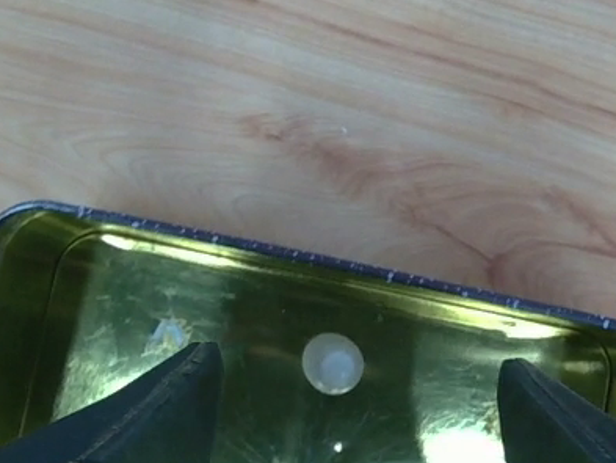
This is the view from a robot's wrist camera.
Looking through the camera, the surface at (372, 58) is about 0.215m away.
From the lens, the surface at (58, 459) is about 0.084m away.
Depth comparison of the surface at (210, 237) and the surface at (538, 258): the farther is the surface at (538, 258).
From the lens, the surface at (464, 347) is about 0.200m away.
